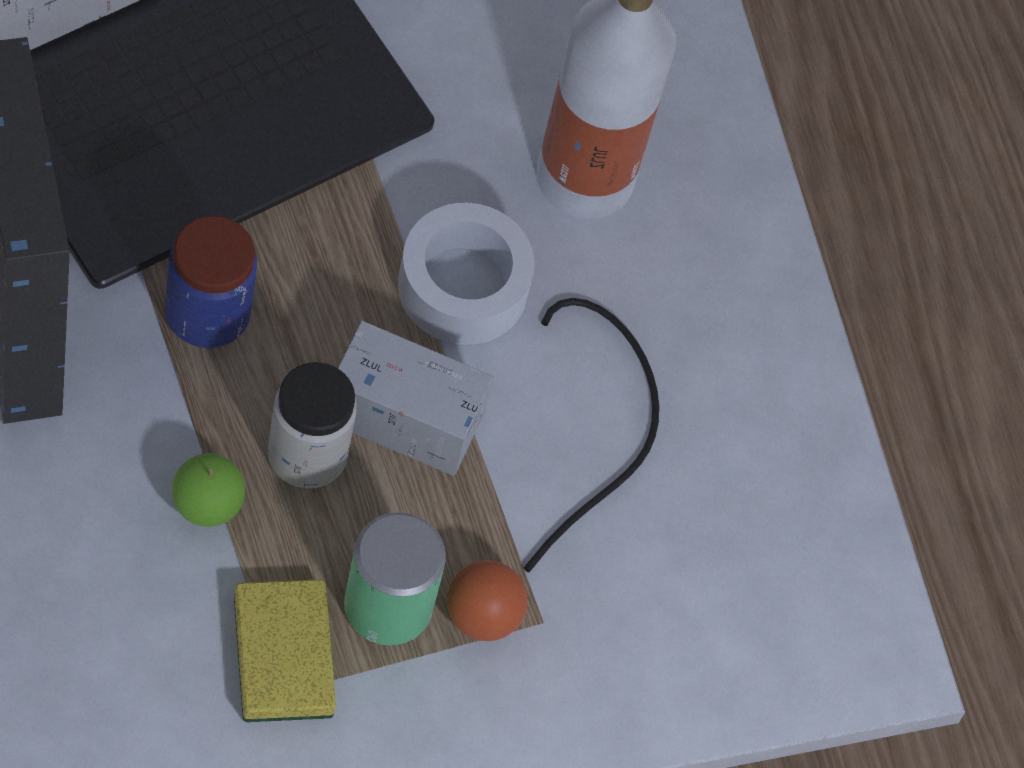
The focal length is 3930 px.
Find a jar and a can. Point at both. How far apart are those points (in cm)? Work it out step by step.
Jar: pixel (210, 282), depth ~ 325.7 cm
Can: pixel (394, 578), depth ~ 315.9 cm
Offset across the image ~ 28.6 cm
Depth offset = 325.7 - 315.9 = 9.8 cm
Distance = sqrt(offset across the image**2 + depth offset**2) = sqrt(28.6**2 + 9.8**2) = 30.2 cm
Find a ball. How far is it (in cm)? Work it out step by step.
Pixel: (487, 600)
Edge pixels: (459, 572), (515, 629)
Span in the image = sqrt((515 - 459)**2 + (629 - 572)**2) = 80 px
Actual span ~ 6.6 cm
Distance from the camera = focal length * actual span / span in the image = 3930 * 6.6 / 80 = 324.2 cm
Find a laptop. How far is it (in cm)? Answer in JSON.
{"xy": [202, 112], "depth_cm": 344.6}
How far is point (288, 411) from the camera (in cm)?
321.0
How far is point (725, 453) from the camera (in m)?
3.372
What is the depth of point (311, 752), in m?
3.203
